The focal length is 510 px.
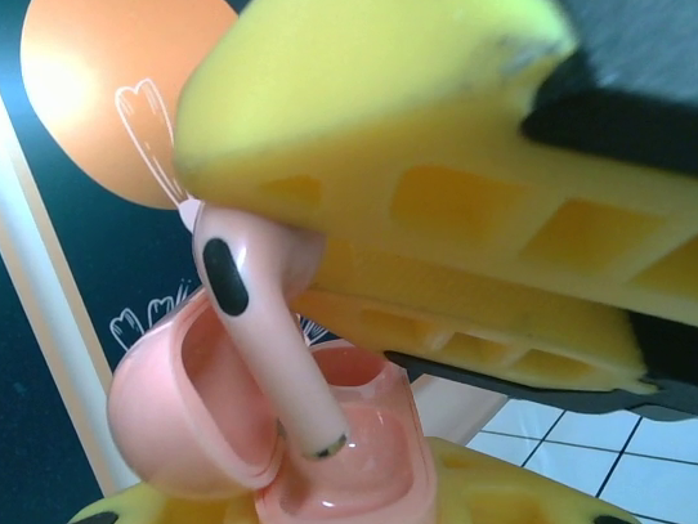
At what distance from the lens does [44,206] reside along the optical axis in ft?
1.392

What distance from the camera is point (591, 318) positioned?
0.230 feet

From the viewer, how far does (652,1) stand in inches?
1.23

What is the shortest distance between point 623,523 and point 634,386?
0.062 feet

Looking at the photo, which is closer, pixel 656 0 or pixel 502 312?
pixel 656 0

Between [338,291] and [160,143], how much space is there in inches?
19.10

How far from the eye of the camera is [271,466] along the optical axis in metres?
0.064

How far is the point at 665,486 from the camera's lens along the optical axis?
52.6 centimetres

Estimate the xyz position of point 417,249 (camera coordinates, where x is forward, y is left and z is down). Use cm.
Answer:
(5.2, -0.7, -0.1)

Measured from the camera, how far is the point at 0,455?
1.261ft

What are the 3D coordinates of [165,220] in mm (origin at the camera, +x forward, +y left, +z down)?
(494, 178, -40)

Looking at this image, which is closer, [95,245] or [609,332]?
[609,332]

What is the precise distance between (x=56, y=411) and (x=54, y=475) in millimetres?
51

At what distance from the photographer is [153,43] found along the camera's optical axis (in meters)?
0.506

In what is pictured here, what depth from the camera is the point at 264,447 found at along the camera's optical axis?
0.066 meters

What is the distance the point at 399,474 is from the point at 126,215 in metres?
0.463

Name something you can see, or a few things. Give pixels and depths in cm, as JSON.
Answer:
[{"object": "pale pink stemmed plastic earbud", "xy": [262, 336], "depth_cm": 5.0}]
